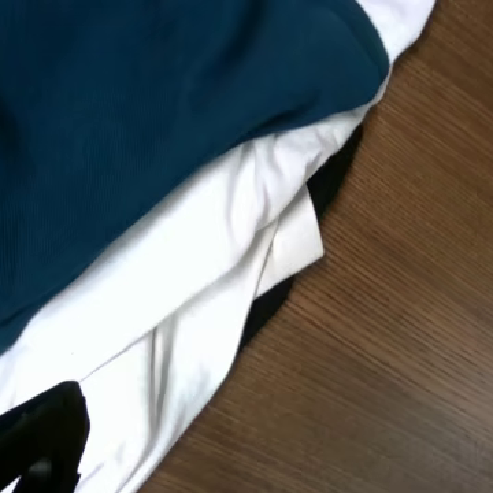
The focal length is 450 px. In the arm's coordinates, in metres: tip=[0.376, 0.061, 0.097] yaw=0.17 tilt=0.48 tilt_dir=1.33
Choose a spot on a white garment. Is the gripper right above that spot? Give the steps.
White garment: pixel (223, 240)
Where the gripper would land: (251, 319)
Offset right in the image ≈ -0.013 m
Offset up in the image ≈ 0.035 m
Image right, in the arm's axes = (cos(yaw), sin(yaw)) = (cos(0.17), sin(0.17)) = (0.986, 0.169)
Image up, in the arm's axes = (-sin(yaw), cos(yaw)) = (-0.169, 0.986)
Move = offset right * image right + offset up * image up = -0.013 * (0.986, 0.169) + 0.035 * (-0.169, 0.986) = (-0.019, 0.032) m
Goal = tip + move = (0.376, 0.061) + (-0.019, 0.032) = (0.357, 0.093) m
Distance to move = sqrt((-0.019)^2 + 0.032^2) = 0.037 m
Lined up (within 0.02 m)? 0.037 >= 0.02, so no
